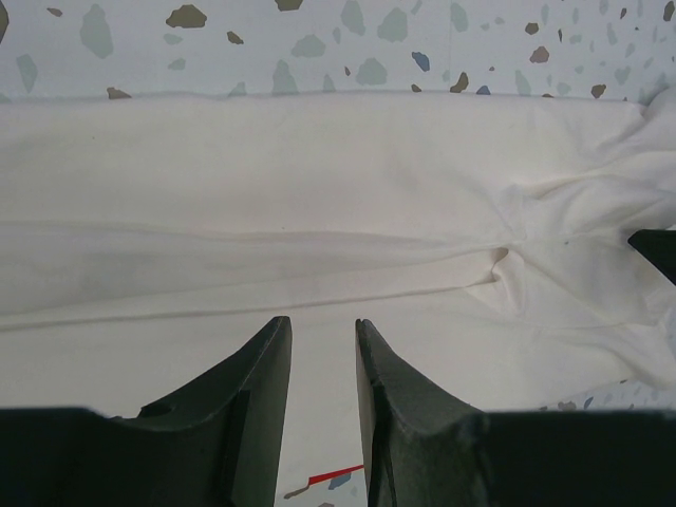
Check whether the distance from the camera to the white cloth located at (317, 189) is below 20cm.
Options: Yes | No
No
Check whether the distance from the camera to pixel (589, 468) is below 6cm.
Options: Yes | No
Yes
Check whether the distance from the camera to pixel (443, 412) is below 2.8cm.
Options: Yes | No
No
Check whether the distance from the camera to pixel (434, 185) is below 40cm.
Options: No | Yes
Yes
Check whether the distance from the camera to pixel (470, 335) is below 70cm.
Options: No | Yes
Yes
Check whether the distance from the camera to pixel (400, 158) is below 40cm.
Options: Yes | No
Yes
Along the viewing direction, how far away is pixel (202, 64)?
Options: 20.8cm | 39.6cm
20.8cm
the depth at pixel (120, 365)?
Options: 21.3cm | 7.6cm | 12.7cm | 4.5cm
21.3cm
